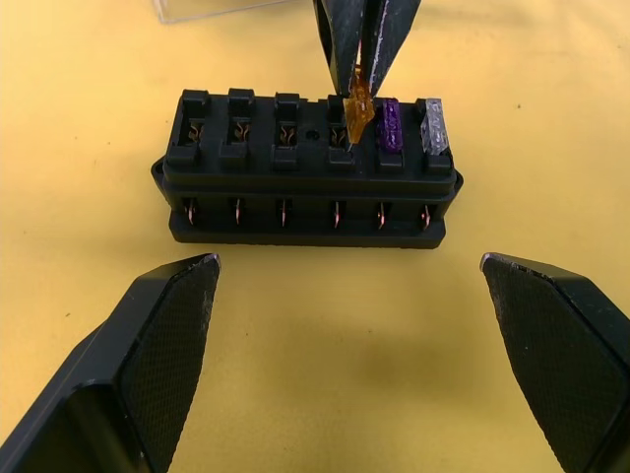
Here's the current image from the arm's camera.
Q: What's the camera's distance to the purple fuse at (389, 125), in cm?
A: 11.7 cm
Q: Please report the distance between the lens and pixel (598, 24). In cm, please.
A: 20.2 cm
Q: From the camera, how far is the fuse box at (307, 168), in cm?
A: 11.4 cm
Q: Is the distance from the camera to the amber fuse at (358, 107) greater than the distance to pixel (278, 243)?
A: no
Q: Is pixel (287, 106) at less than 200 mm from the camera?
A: yes
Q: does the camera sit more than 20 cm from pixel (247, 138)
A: no
